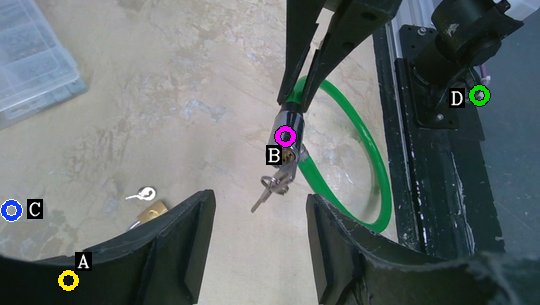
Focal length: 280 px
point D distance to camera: 17.5 inches
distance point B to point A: 5.4 inches
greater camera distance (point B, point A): Point B
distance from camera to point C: 12.1 inches
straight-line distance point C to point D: 26.3 inches
